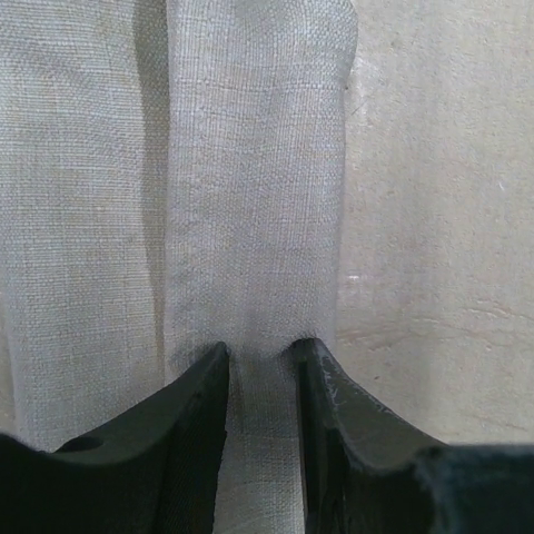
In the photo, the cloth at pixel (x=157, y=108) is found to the left of the gripper.
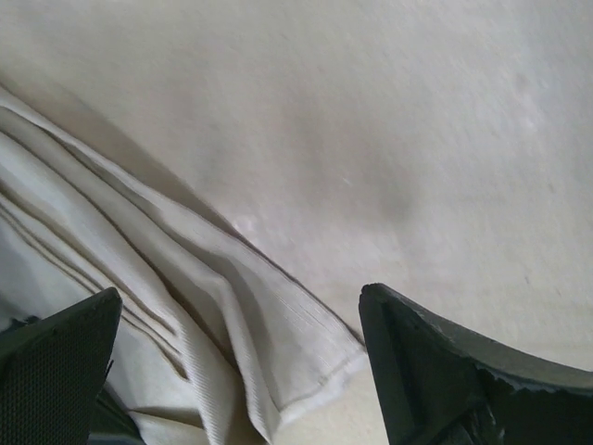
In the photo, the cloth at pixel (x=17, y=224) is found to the left of the gripper.
